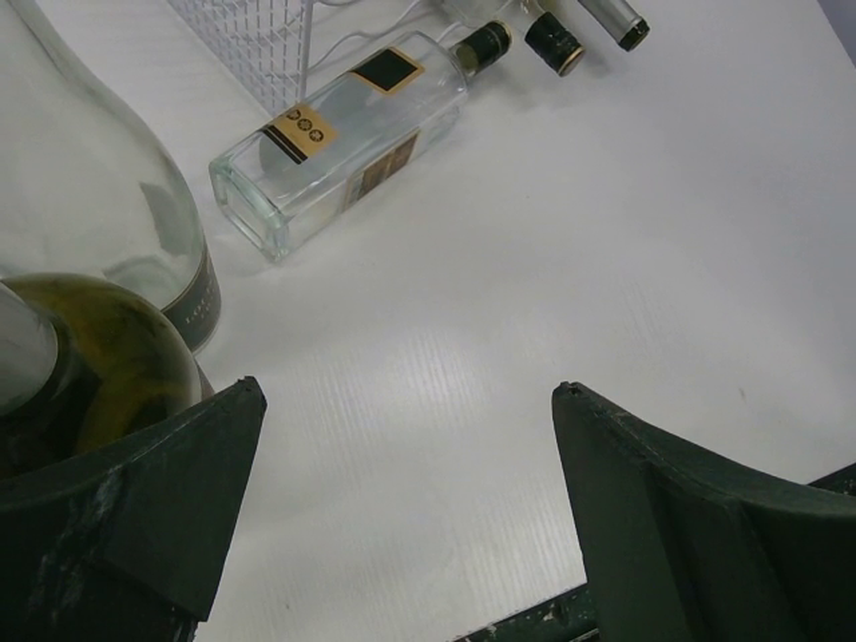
Would the wine bottle at [99, 206] remain out ahead of the end effector after it moves 3.4 cm forward? Answer yes or no.
=> Yes
Still short of the dark cap at [551, 40] after the jaws advance 50 cm straight ahead? Answer yes or no.
=> No
How big is the sideways gap from the hand to the wine bottle at [99, 206], and which way? Reply in plain English.
=> Compared with the fingertips, the wine bottle at [99, 206] sits off to the side by 10.8 cm left.
If I wanted my jaws lined up with the dark cap at [551, 40], how far would I slide sideways? Reply in plain English.
=> The side offset from the fingertips to the dark cap at [551, 40] works out to 10.7 cm right.
